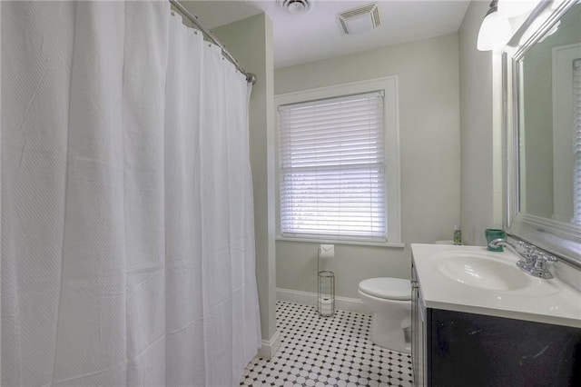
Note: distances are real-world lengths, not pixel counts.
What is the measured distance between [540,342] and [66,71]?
143 centimetres

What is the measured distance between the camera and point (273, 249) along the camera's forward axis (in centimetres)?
173

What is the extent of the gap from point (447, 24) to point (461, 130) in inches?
32.7

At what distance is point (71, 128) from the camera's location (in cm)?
61

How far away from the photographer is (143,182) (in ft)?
2.65

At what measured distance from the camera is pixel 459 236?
1.84m

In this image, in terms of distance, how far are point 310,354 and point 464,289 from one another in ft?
4.20

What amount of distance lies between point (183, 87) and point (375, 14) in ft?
4.94

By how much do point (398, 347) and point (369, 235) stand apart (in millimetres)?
875

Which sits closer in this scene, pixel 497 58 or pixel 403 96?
pixel 497 58

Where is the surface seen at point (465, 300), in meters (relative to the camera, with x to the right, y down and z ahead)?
(0.52, 0.31, 0.69)

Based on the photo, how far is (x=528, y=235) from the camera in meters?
1.03

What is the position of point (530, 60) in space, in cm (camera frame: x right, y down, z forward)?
(108, -60, 105)

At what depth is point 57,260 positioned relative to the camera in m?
0.58

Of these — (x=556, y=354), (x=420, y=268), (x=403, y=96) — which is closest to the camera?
(x=556, y=354)

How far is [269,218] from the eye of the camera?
1659mm

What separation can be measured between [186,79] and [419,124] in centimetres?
186

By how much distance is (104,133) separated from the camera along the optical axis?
65 cm

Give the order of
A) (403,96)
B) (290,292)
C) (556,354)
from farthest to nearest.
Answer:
(290,292) → (403,96) → (556,354)

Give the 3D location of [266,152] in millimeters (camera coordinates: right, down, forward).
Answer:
(-169, -291, 1638)

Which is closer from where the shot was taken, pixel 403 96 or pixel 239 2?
pixel 239 2

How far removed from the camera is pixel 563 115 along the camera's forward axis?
87 cm

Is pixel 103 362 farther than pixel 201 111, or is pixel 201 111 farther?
pixel 201 111
